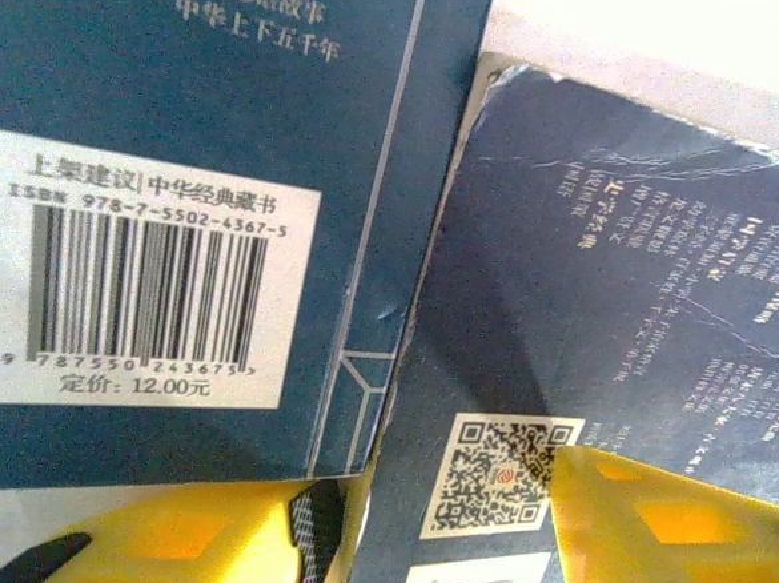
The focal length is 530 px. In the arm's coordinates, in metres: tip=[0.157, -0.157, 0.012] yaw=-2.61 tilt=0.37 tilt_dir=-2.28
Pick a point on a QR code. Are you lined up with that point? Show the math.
QR code: pixel (504, 475)
Going straight down, the gripper lands at: (436, 471)
Offset right in the picture ≈ 0.010 m
Offset up in the picture ≈ 0.002 m
Picture right, in the arm's axes = (cos(yaw), sin(yaw)) = (cos(-2.61), sin(-2.61)) = (-0.862, -0.507)
Picture up, in the arm's axes = (-sin(yaw), cos(yaw)) = (0.507, -0.862)
Move = offset right × picture right + offset up × picture up = 0.010 × (-0.862, -0.507) + 0.002 × (0.507, -0.862) = (-0.008, -0.007) m
New position = tip + move = (0.157, -0.157) + (-0.008, -0.007) = (0.149, -0.164) m
Distance to move = √((-0.008)² + (-0.007)²) = 0.011 m
Lined up (within 0.02 m)? 0.011 < 0.02, so yes
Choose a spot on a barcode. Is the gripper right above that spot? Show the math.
Barcode: pixel (149, 286)
Going straight down, the gripper lands at: (436, 471)
Offset right in the picture ≈ -0.036 m
Offset up in the picture ≈ 0.045 m
Picture right, in the arm's axes = (cos(yaw), sin(yaw)) = (cos(-2.61), sin(-2.61)) = (-0.862, -0.507)
Picture up, in the arm's axes = (-sin(yaw), cos(yaw)) = (0.507, -0.862)
Move = offset right × picture right + offset up × picture up = -0.036 × (-0.862, -0.507) + 0.045 × (0.507, -0.862) = (0.054, -0.021) m
New position = tip + move = (0.157, -0.157) + (0.054, -0.021) = (0.211, -0.178) m
Distance to move = √(0.054² + (-0.021)²) = 0.058 m
Lined up (within 0.02 m)? 0.058 ≥ 0.02, so no
